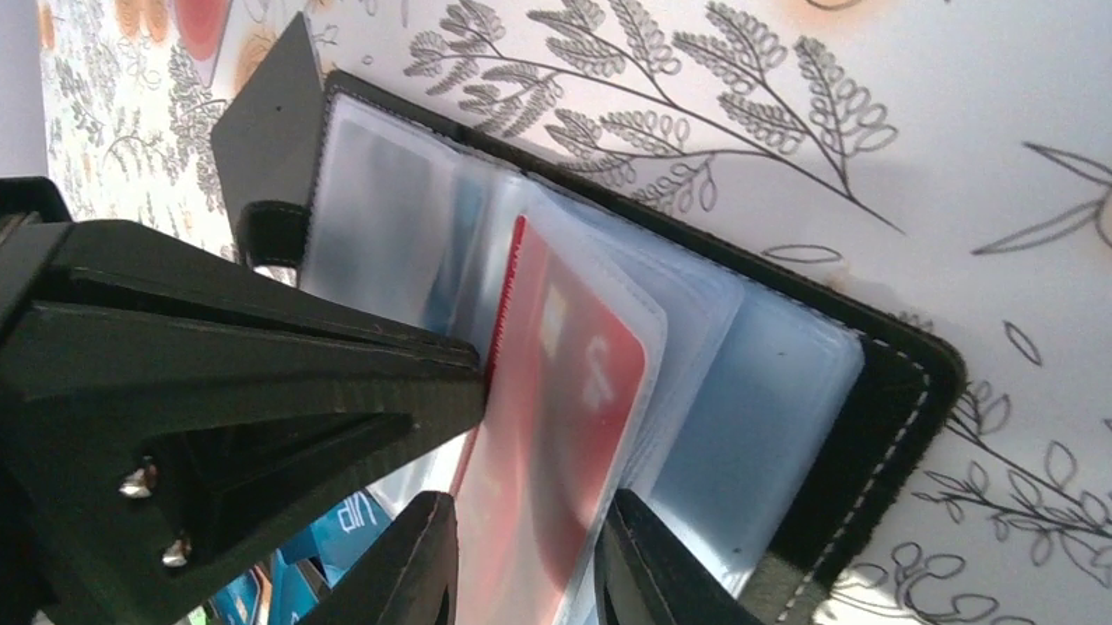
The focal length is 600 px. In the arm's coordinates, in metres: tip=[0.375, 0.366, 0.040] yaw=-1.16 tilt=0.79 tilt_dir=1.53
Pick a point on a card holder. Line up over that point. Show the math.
Card holder: at (904, 392)
Spot straight below the gripper: (594, 490)
Error right in the image ≈ 0.045 m
Error up in the image ≈ 0.023 m
Image right, in the arm's axes = (cos(yaw), sin(yaw)) = (cos(-1.16), sin(-1.16)) = (0.399, -0.917)
Image up, in the arm's axes = (-sin(yaw), cos(yaw)) = (0.917, 0.399)
Move = error right · image right + error up · image up = 0.045 · (0.399, -0.917) + 0.023 · (0.917, 0.399) = (0.039, -0.032) m
Goal = tip + move = (0.375, 0.366) + (0.039, -0.032) = (0.414, 0.334) m
Distance to move = √(0.039² + (-0.032)²) = 0.050 m
Lined up already (within 0.02 m)? 0.050 ≥ 0.02, so no
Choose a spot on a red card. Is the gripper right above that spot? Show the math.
Red card: at (565, 368)
Spot straight below the gripper: (594, 490)
Error right in the image ≈ -0.007 m
Error up in the image ≈ 0.021 m
Image right, in the arm's axes = (cos(yaw), sin(yaw)) = (cos(-1.16), sin(-1.16)) = (0.399, -0.917)
Image up, in the arm's axes = (-sin(yaw), cos(yaw)) = (0.917, 0.399)
Move = error right · image right + error up · image up = -0.007 · (0.399, -0.917) + 0.021 · (0.917, 0.399) = (0.016, 0.015) m
Goal = tip + move = (0.375, 0.366) + (0.016, 0.015) = (0.391, 0.381) m
Distance to move = √(0.016² + 0.015²) = 0.022 m
Lined up (within 0.02 m)? 0.022 ≥ 0.02, so no
